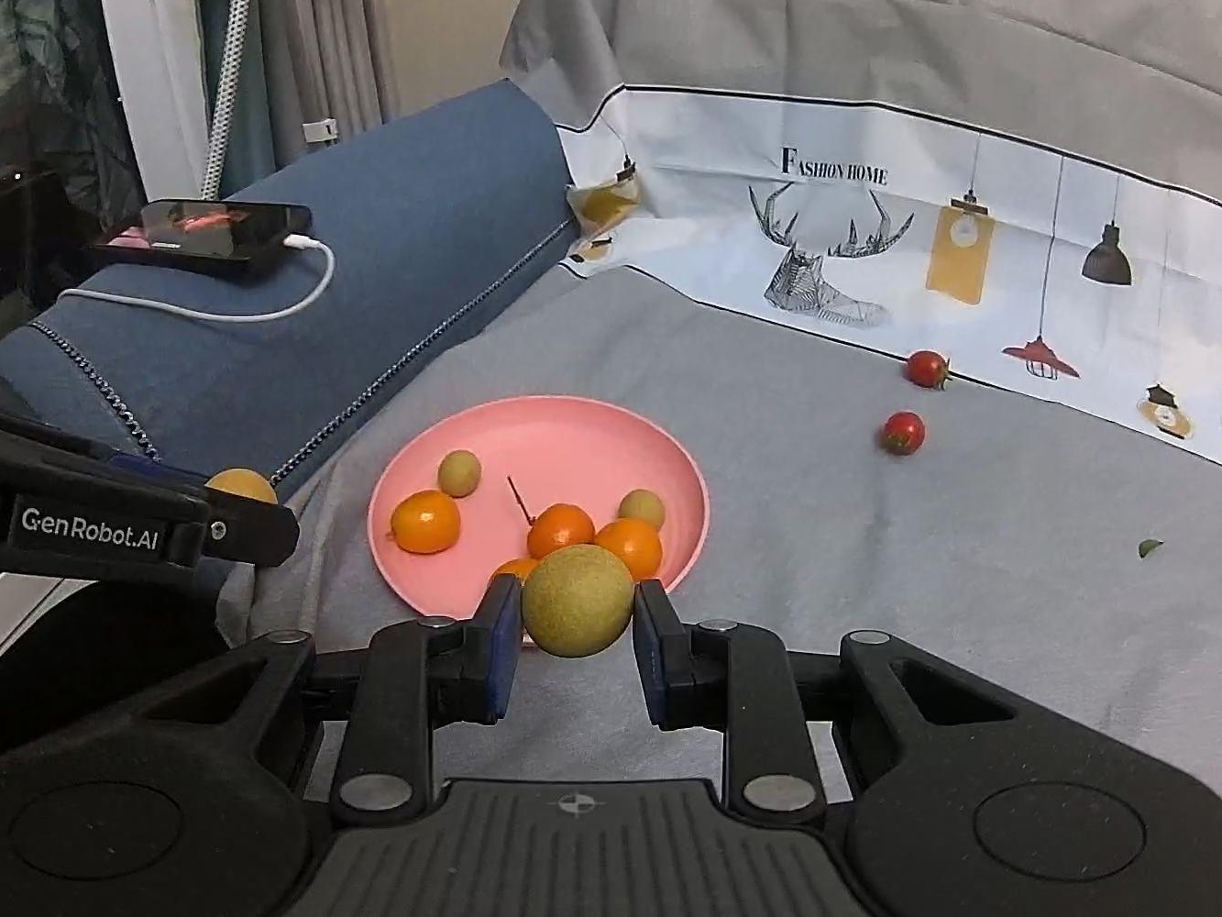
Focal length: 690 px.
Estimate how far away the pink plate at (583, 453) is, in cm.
41.2
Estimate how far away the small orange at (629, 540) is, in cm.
36.6
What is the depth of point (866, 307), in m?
0.605
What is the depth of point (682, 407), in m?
0.506
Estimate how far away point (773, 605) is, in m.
0.364
